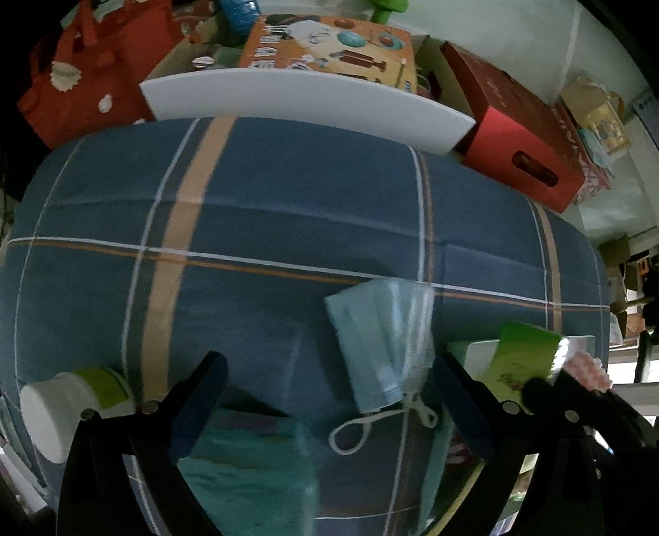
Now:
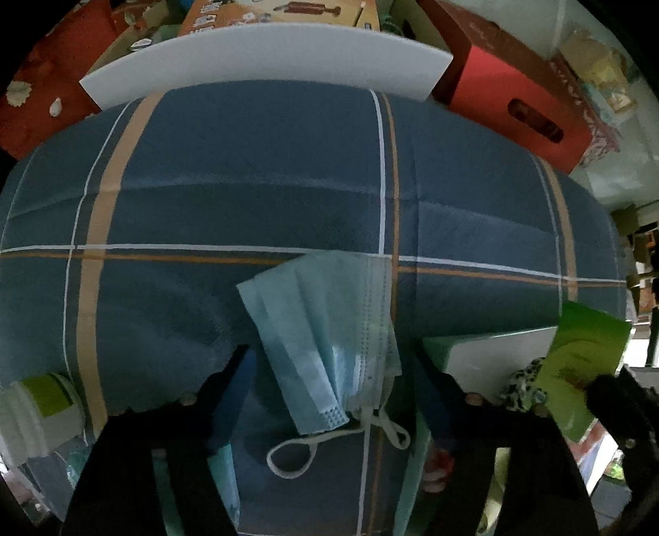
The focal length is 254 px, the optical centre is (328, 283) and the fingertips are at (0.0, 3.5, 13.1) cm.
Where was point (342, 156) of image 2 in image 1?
[392, 204]
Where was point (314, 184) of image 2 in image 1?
[369, 224]
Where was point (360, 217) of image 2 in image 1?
[404, 253]
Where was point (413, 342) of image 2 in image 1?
[440, 346]
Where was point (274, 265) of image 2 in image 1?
[351, 284]
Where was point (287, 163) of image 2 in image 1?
[351, 205]
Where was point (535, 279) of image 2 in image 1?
[529, 304]
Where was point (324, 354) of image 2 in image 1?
[388, 351]
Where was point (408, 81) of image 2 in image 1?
[437, 138]
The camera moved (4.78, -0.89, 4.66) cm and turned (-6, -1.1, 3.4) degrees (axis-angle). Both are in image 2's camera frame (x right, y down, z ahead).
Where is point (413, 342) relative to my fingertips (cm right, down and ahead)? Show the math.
Match in image 1: (440, 346)
Lens distortion: too large to triangulate
Depth by eye: about 14.8 cm
Right of the camera: about 5.2 cm
Down from the camera: about 3.6 cm
From the fingertips = (right, down, depth) - fingertips = (5.2, 3.6, 14.8) - (0.0, 3.5, 13.1) = (5.2, 0.1, 1.7) cm
Between the fingers? no
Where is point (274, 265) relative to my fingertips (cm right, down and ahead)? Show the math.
Match in image 1: (351, 284)
Lens distortion: small
Corrected for the turn = (351, 284) rotated by (6, 1.1, -3.4) degrees = (355, 256)
Parallax in x = 355 - 274 = 81 px
Pixels from centre = 355 - 328 = 27 px
Depth = (focal length * move right - pixels from centre * move ahead) / parallax = (254 * 4.78 - 27 * 4.66) / 81 = (1214.12 - 125.82) / 81 = 1088.3 / 81 = 13.4 cm
Right of the camera = (x - centre x) * depth / focal length = (274 - 328) * 13.4 / 254 = -2.8 cm
Down from the camera = (y - centre y) * depth / focal length = (265 - 283) * 13.4 / 254 = -0.9 cm
From the fingertips = (right, down, depth) - fingertips = (-2.8, -0.9, 13.4) - (0.0, 3.5, 13.1) = (-2.8, -4.4, 0.3) cm
Between the fingers? no
